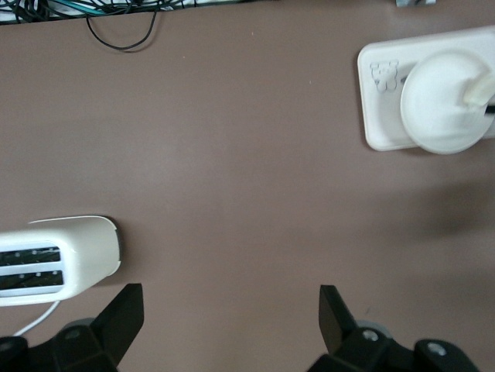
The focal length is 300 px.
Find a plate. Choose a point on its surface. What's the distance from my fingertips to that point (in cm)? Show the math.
Where the fingertips would meet: pixel (231, 302), depth ≈ 16.4 cm
Plate: pixel (438, 122), depth ≈ 61.8 cm
Ahead = object depth - fingertip depth = 61.8 - 16.4 = 45.4 cm
Right of the fingertips ≈ 40.4 cm
Down from the fingertips ≈ -20.2 cm
Straight-line distance = √(ahead² + right² + down²) = √(45.4² + 40.4² + (-20.2)²) = 64.0 cm
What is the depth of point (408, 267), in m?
0.642
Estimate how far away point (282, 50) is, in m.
0.627
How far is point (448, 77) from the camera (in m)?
0.612
